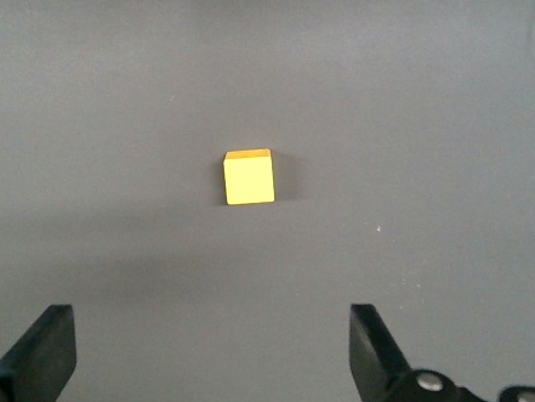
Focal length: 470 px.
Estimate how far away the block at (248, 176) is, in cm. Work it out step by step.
Actual size: about 5.1 cm
Opposite edges: (224, 178), (272, 175)
Size in pixels = sqrt((272 - 224)^2 + (178 - 175)^2) = 48 px
Depth = focal length * actual size / size in pixels = 470 * 5.1 / 48 = 49.9 cm
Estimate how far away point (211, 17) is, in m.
0.524
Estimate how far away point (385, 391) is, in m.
0.113
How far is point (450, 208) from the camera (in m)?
0.550
